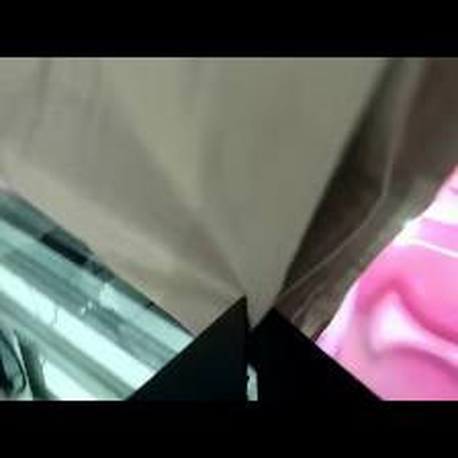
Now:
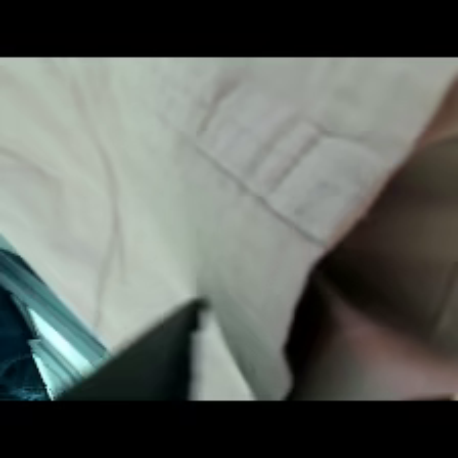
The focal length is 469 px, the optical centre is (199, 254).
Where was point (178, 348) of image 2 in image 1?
on the gripper
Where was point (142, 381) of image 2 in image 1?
on the gripper
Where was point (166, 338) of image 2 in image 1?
on the gripper
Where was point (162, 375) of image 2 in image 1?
on the gripper
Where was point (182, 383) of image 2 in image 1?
on the gripper
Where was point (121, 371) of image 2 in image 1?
on the gripper
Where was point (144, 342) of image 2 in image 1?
on the gripper
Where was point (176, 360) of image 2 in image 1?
on the gripper
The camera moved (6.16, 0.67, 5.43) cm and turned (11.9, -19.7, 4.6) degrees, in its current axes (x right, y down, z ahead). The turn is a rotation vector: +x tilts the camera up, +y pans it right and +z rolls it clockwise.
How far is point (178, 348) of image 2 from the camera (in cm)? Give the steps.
In image 1: it moves with the camera, so can't triangulate
Estimated depth: about 12.5 cm
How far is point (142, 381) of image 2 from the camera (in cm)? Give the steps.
In image 1: it moves with the camera, so can't triangulate
Estimated depth: about 10.5 cm
